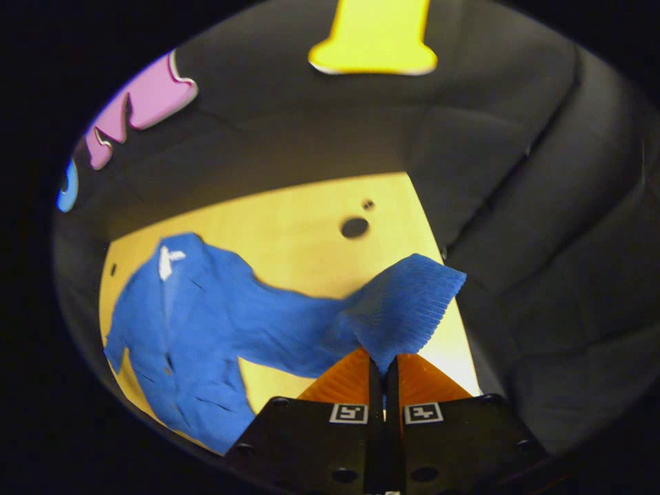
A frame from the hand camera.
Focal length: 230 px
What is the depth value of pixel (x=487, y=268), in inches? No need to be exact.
24 inches

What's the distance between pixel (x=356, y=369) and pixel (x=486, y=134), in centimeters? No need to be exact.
48 centimeters

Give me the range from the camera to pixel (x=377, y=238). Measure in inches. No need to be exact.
15 inches

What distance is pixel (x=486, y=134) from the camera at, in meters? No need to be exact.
0.29 meters

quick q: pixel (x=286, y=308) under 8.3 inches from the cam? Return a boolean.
false

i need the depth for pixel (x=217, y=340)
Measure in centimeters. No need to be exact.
31 centimeters

